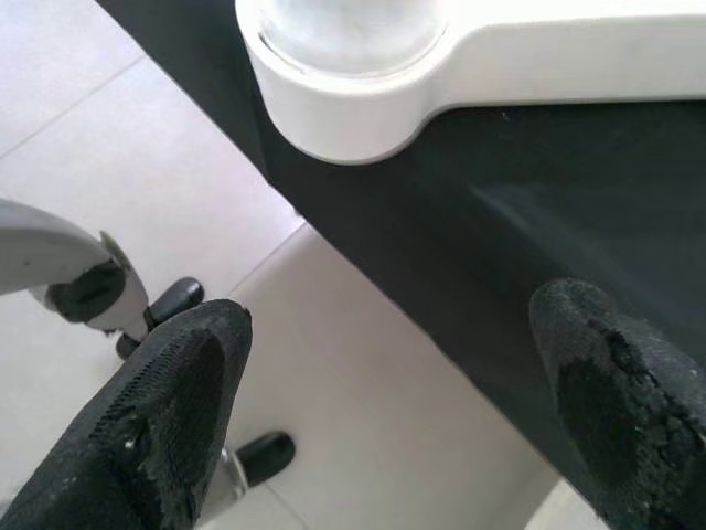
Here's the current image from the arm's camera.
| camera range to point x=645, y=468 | 6 centimetres |
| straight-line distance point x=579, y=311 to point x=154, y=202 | 87 centimetres |
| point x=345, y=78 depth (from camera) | 13 centimetres |
